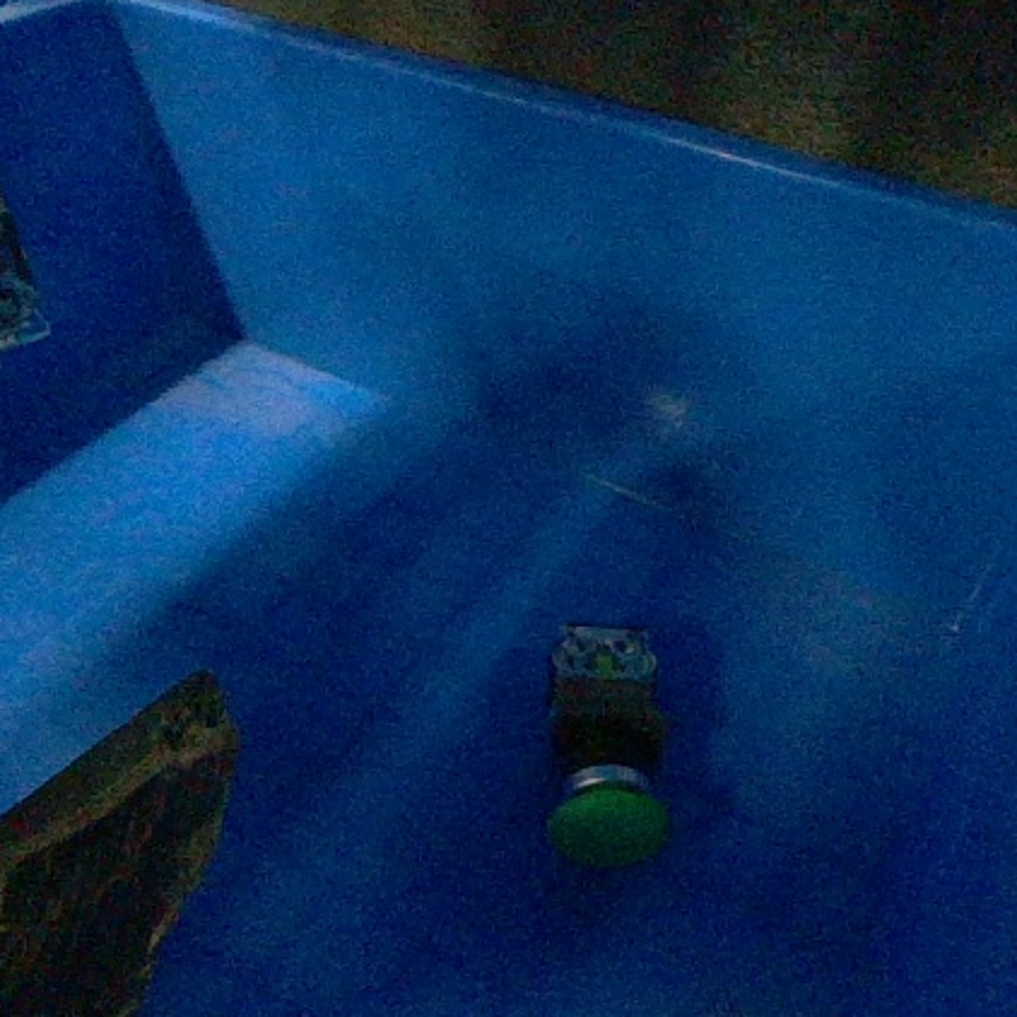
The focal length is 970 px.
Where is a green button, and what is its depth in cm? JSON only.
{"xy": [606, 825], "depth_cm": 29.7}
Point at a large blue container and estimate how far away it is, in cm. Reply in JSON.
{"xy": [434, 362], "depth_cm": 45.4}
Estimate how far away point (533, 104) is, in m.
0.357
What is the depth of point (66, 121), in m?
0.428
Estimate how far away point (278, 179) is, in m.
0.439
